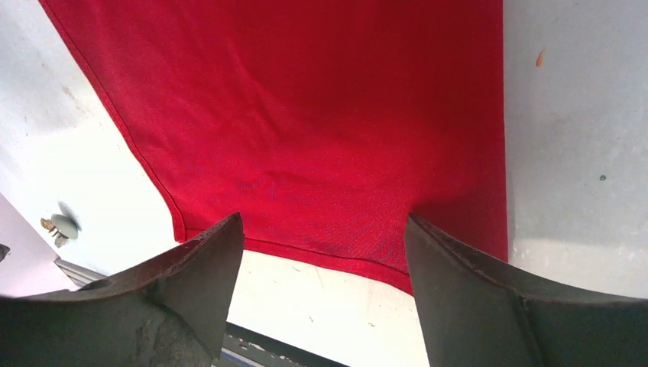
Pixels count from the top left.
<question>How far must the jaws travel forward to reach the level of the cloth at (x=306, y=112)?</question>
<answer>3.3 centimetres.</answer>
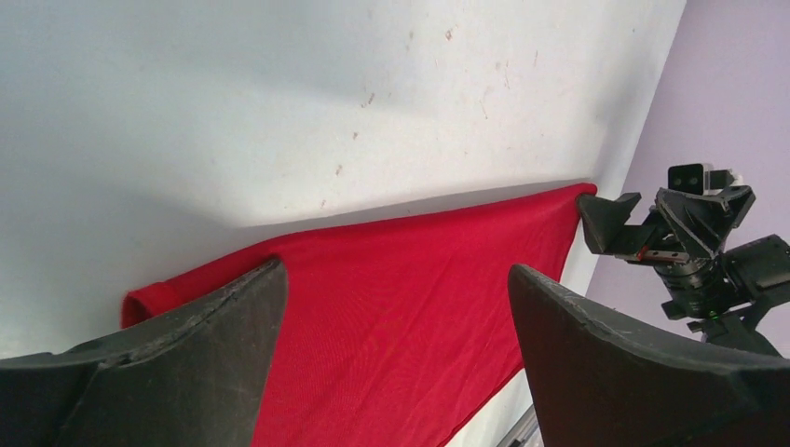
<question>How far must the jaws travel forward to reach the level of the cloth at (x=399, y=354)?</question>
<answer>1.4 centimetres.</answer>
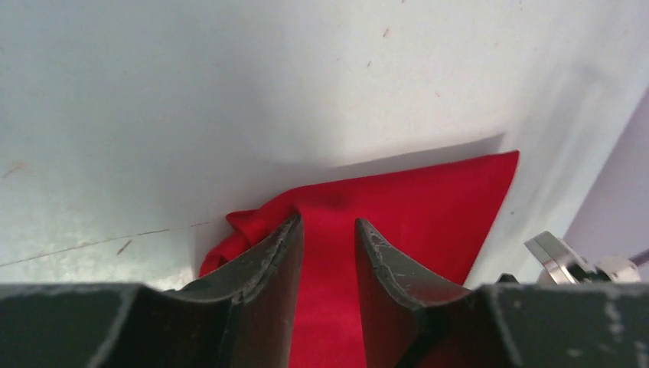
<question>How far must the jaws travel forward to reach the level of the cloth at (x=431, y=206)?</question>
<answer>4.2 centimetres.</answer>
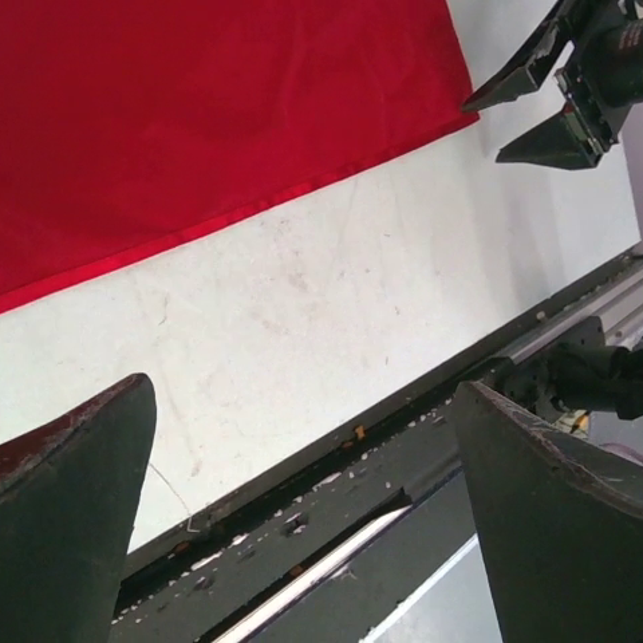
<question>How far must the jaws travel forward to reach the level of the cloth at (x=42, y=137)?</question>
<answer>17.3 centimetres.</answer>
